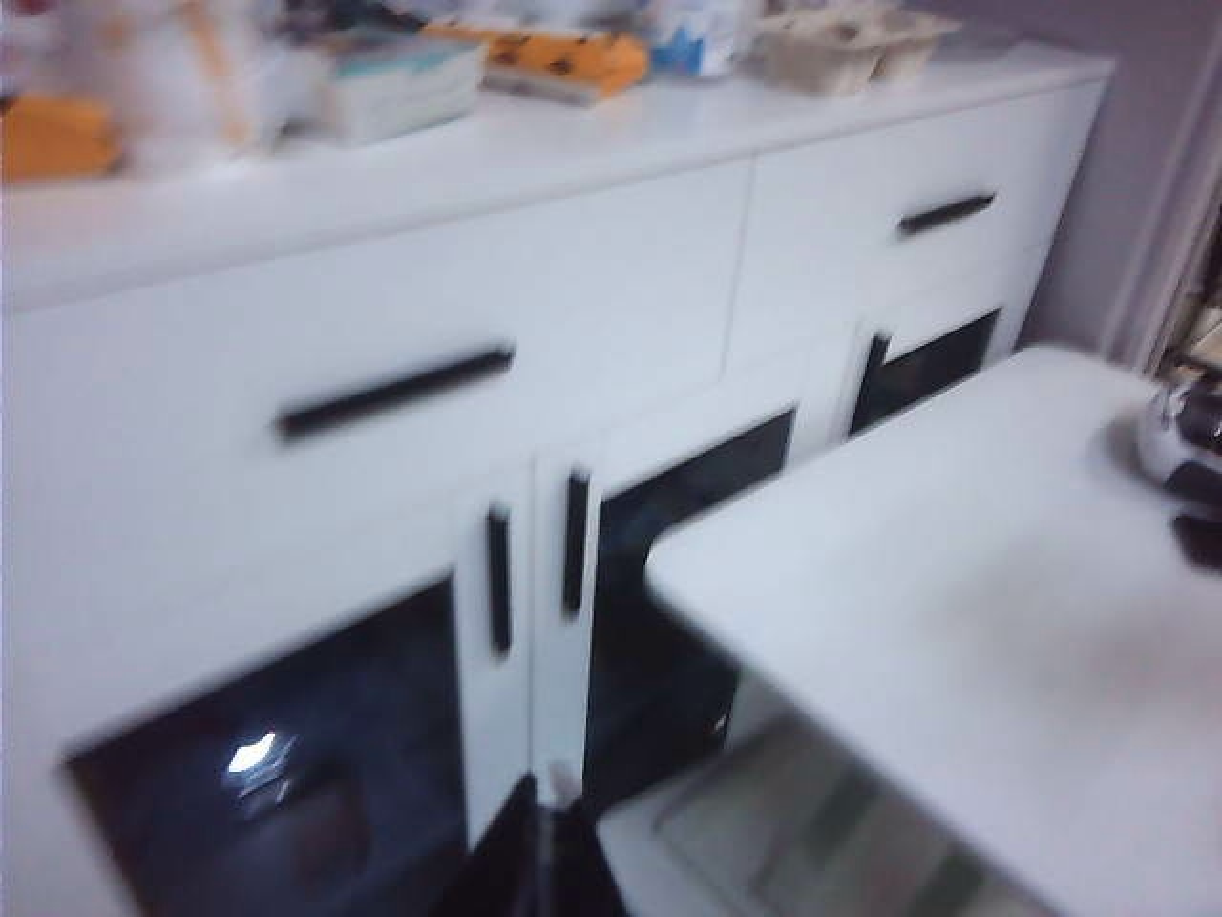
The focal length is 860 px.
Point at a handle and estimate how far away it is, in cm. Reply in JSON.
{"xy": [346, 409], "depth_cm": 47.5}
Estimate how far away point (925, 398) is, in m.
1.036
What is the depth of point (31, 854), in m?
0.495
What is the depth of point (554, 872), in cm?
8.2
